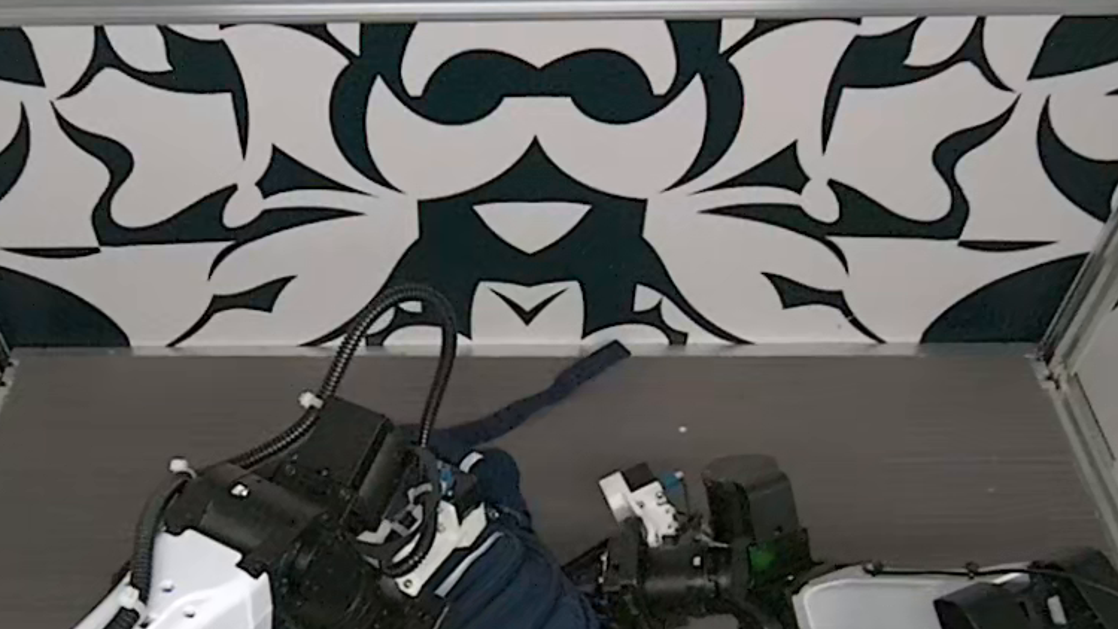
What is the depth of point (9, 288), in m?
1.22
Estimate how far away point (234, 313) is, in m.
1.25
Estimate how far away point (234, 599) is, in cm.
54.2
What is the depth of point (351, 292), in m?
1.23
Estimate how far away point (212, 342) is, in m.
1.27
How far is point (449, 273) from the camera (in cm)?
120.1
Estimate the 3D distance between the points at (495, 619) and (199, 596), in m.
0.33
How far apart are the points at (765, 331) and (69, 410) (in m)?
0.78
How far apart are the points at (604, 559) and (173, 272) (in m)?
0.59
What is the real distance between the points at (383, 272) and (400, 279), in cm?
2.6
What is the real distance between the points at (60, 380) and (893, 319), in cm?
92.7
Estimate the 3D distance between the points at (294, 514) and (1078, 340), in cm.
103.0
